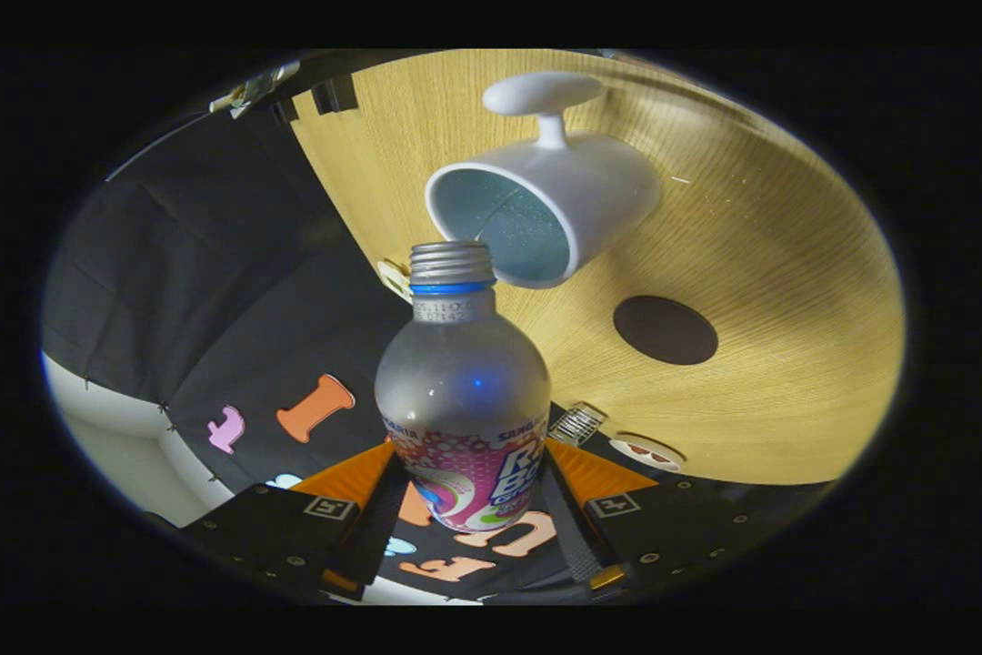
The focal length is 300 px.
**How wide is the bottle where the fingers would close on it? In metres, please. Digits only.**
0.059

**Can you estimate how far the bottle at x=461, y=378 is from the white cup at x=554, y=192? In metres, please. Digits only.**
0.066

